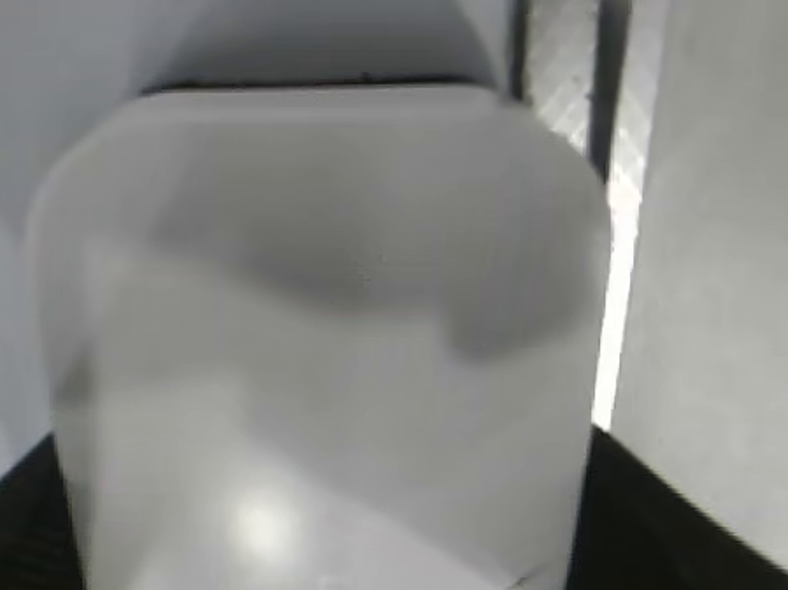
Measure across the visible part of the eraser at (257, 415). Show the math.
Actual span: about 5.9 cm
Edges: (55, 415), (590, 415)
Apparent span = 590 - 55 = 535 px
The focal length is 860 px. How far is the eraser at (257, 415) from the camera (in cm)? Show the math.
Depth = focal length * actual span / apparent span = 860 * 5.9 / 535 = 9.5 cm
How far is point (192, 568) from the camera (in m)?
0.103
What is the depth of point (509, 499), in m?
0.100
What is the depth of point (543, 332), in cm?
9.2
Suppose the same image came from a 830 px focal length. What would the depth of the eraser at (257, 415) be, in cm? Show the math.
Depth = focal length * actual span / apparent span = 830 * 5.9 / 535 = 9.2 cm
